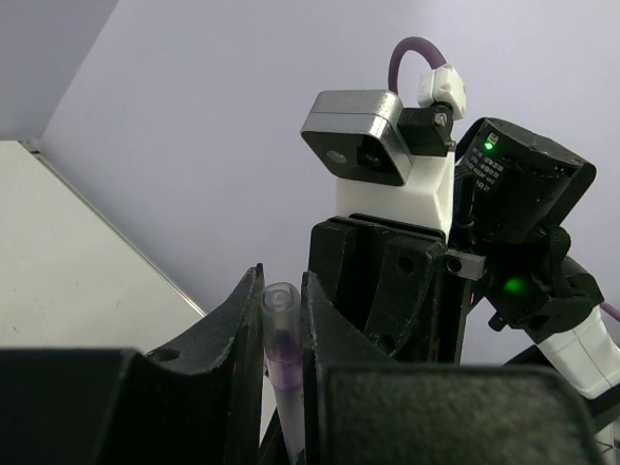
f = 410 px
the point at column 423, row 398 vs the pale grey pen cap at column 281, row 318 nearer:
the point at column 423, row 398
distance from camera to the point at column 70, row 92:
75.8 cm
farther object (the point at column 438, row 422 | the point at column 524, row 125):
the point at column 524, row 125
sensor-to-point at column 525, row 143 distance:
21.3 cm
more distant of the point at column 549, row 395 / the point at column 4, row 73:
the point at column 4, row 73
